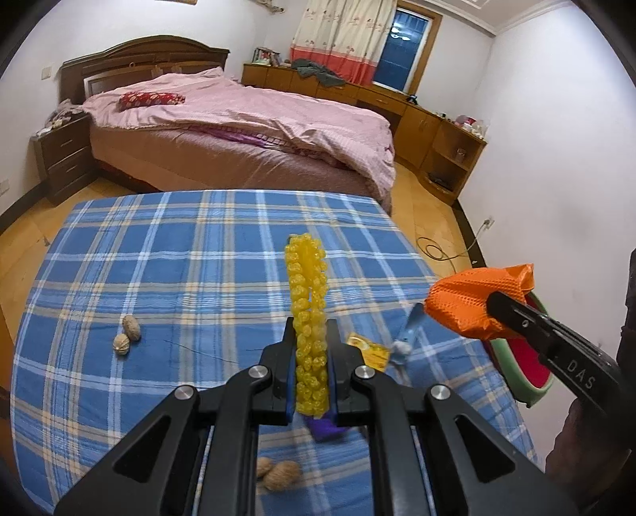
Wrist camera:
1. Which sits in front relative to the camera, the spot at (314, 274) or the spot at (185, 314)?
spot at (314, 274)
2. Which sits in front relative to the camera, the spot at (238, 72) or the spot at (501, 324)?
spot at (501, 324)
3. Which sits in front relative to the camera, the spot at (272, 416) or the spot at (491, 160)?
spot at (272, 416)
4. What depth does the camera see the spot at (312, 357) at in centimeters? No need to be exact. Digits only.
9
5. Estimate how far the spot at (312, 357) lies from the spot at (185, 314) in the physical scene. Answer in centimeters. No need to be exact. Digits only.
16
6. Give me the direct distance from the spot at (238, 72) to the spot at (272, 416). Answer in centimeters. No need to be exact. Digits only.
375
